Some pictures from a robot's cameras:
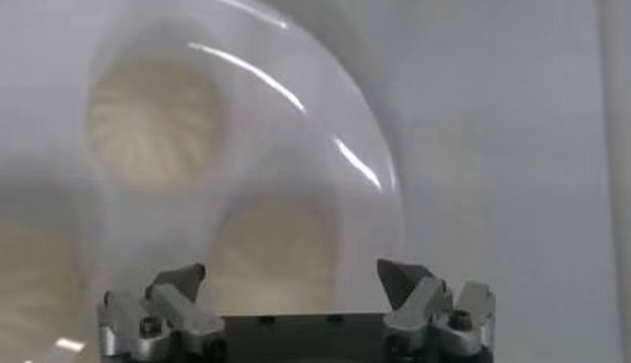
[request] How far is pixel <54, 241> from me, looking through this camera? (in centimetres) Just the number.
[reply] 26.7
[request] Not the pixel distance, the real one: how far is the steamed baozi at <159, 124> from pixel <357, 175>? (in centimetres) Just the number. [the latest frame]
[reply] 13.0
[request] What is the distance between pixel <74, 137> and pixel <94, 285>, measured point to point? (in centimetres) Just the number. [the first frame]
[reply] 9.1
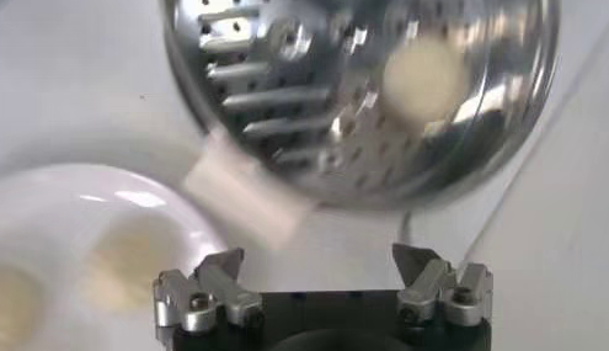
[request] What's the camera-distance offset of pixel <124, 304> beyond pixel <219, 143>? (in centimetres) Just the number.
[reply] 14.9
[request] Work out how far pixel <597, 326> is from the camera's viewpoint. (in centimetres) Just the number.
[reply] 59.0
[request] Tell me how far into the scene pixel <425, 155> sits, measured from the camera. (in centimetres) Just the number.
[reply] 34.8
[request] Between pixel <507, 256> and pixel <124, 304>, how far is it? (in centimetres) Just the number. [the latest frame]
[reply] 48.3
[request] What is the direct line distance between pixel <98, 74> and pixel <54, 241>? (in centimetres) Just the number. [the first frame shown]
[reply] 10.5
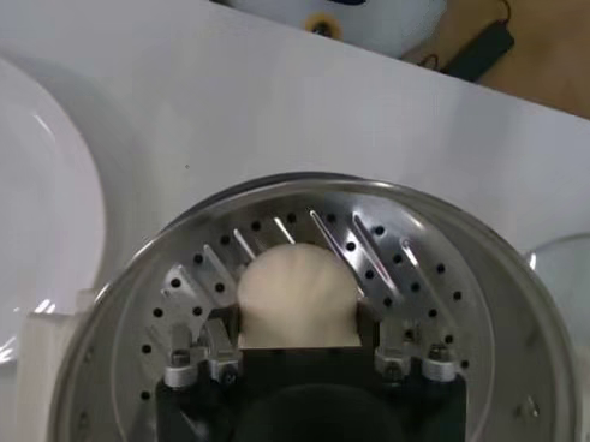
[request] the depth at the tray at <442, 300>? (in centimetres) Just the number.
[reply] 29.3
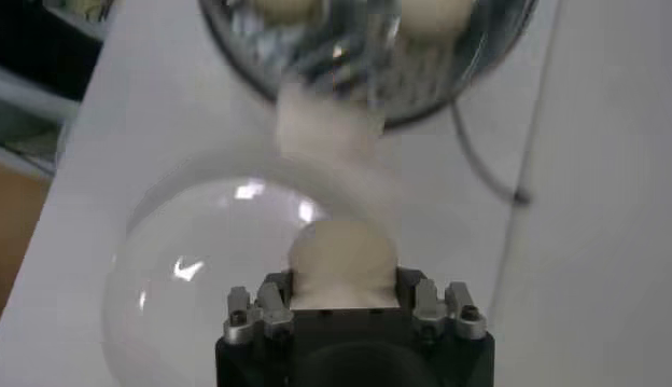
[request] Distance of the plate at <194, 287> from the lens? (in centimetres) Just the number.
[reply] 43.7
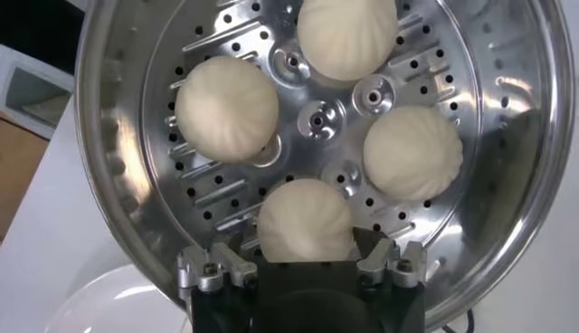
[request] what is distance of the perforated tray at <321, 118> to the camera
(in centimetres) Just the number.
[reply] 24.8
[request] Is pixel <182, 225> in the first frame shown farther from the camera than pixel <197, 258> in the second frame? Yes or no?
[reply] No
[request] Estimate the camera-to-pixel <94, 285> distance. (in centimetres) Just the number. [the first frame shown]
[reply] 27.7
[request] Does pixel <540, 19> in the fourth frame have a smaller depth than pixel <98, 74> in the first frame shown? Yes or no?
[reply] No
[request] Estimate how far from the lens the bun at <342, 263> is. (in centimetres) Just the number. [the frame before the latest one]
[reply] 21.6
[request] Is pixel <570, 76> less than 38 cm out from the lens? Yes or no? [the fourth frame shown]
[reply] No
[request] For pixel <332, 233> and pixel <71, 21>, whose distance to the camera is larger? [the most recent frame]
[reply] pixel <71, 21>
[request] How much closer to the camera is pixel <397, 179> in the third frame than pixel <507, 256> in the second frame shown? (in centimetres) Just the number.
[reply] 13.1
